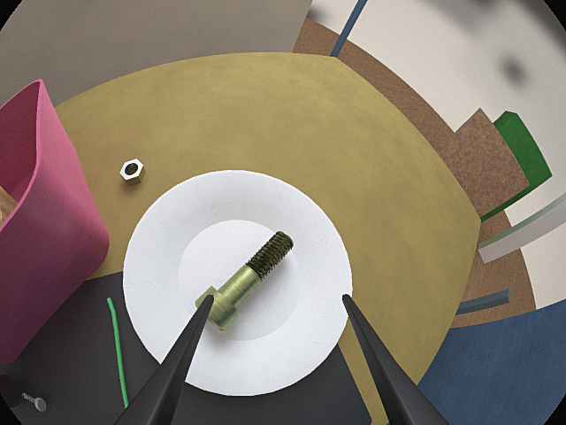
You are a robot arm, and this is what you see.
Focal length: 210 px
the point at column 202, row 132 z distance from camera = 188 mm
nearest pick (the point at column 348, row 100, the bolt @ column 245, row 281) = The bolt @ column 245, row 281
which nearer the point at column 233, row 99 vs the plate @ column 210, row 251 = The plate @ column 210, row 251
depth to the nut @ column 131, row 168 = 144 mm
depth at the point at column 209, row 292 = 107 mm
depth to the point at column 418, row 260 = 197 mm
